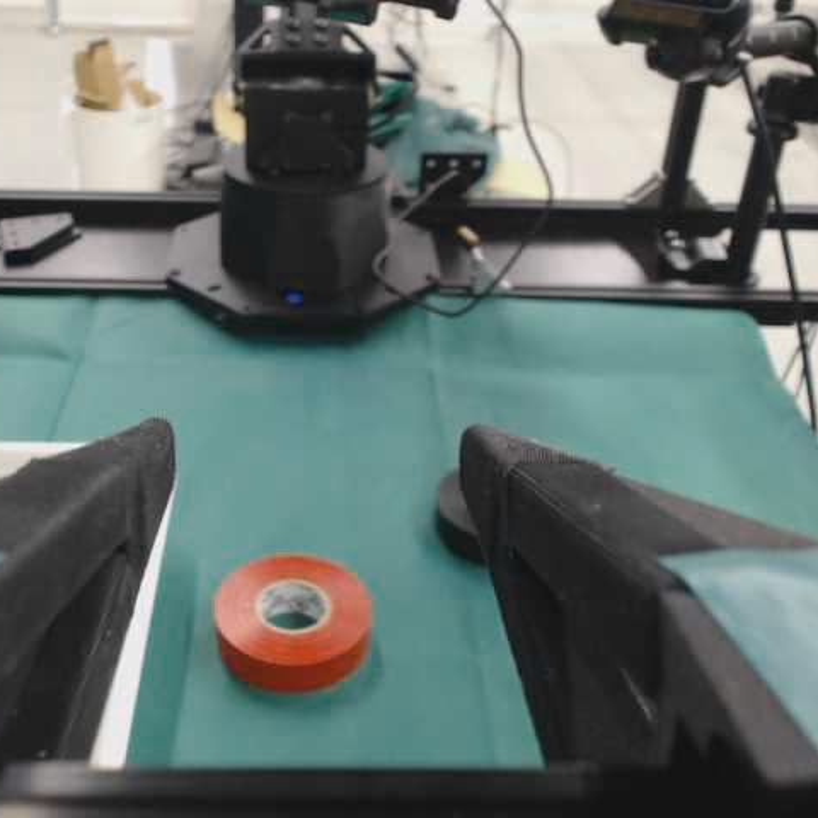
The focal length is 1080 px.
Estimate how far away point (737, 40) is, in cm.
72.4
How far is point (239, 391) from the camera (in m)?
0.72
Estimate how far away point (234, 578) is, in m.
0.54
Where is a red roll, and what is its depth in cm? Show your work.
Position in the image: (293, 614)
Opposite edges: (217, 623), (370, 623)
Span in the image = 370 - 217 = 153 px
Actual span ≈ 7.2 cm
Depth = focal length * actual span / span in the image = 1080 * 7.2 / 153 = 50.8 cm
